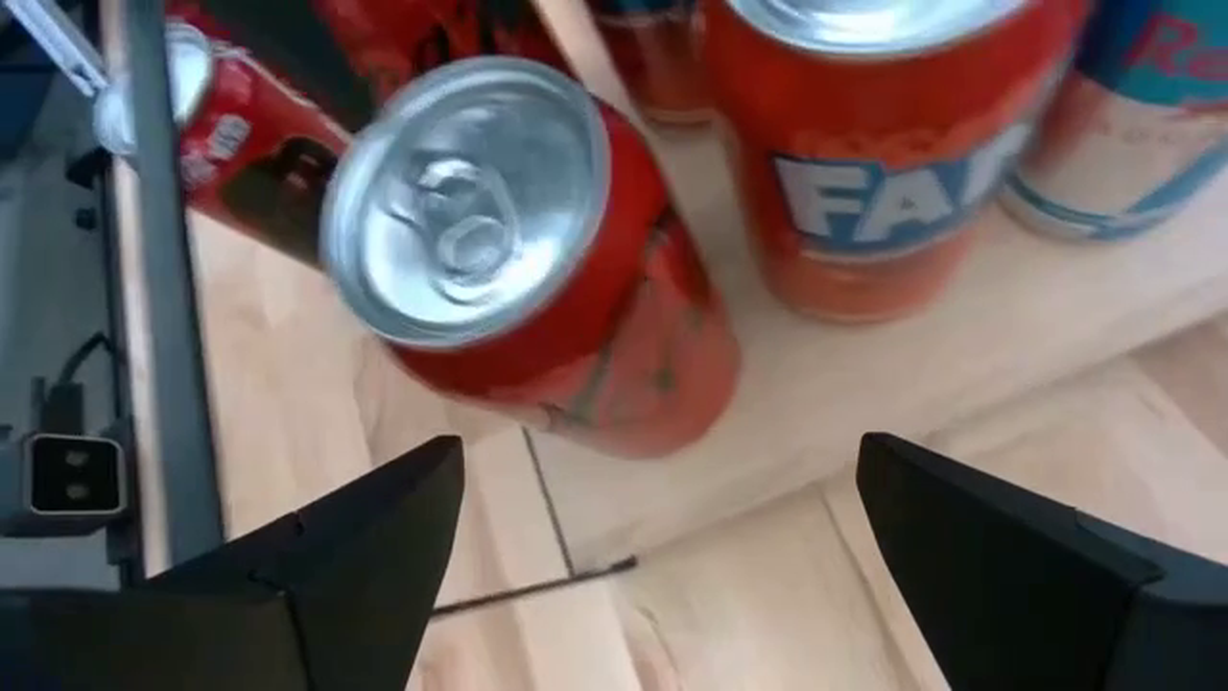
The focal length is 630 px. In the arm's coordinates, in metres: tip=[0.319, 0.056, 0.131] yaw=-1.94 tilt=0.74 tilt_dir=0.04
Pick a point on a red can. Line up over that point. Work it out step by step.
Red can: pixel (519, 269)
Going straight down, the gripper lands at: (746, 497)
Error right in the image ≈ -0.015 m
Error up in the image ≈ 0.025 m
Image right, in the arm's axes = (cos(yaw), sin(yaw)) = (cos(-1.94), sin(-1.94)) = (-0.361, -0.933)
Image up, in the arm's axes = (-sin(yaw), cos(yaw)) = (0.933, -0.361)
Move = error right × image right + error up × image up = -0.015 × (-0.361, -0.933) + 0.025 × (0.933, -0.361) = (0.029, 0.005) m
Goal = tip + move = (0.319, 0.056) + (0.029, 0.005) = (0.348, 0.061) m
Length of the move = √(0.029² + 0.005²) = 0.029 m
Already lined up (within 0.02 m)? 0.029 ≥ 0.02, so no
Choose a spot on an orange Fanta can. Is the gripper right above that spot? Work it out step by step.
Orange Fanta can: pixel (883, 156)
Going straight down, the gripper lands at: (746, 497)
Error right in the image ≈ 0.040 m
Error up in the image ≈ 0.048 m
Image right, in the arm's axes = (cos(yaw), sin(yaw)) = (cos(-1.94), sin(-1.94)) = (-0.361, -0.933)
Image up, in the arm's axes = (-sin(yaw), cos(yaw)) = (0.933, -0.361)
Move = error right × image right + error up × image up = 0.040 × (-0.361, -0.933) + 0.048 × (0.933, -0.361) = (0.030, -0.055) m
Goal = tip + move = (0.319, 0.056) + (0.030, -0.055) = (0.349, 0.001) m
Length of the move = √(0.030² + (-0.055)²) = 0.063 m
Lined up (within 0.02 m)? 0.063 ≥ 0.02, so no
